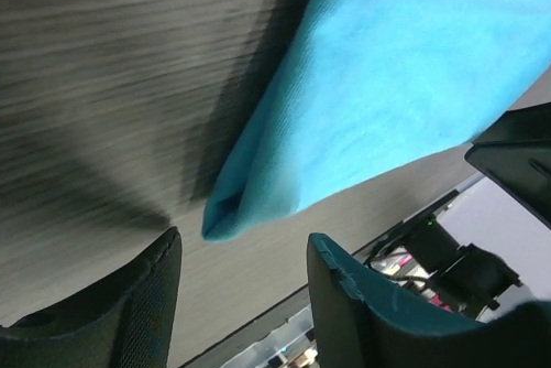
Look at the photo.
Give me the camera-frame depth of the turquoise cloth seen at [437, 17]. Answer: Looks like 0.126 m.
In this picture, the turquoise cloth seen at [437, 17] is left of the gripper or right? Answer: That's right.
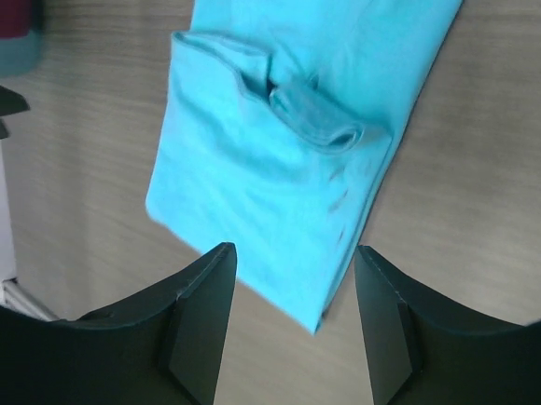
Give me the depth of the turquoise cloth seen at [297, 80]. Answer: Looks like 0.254 m.
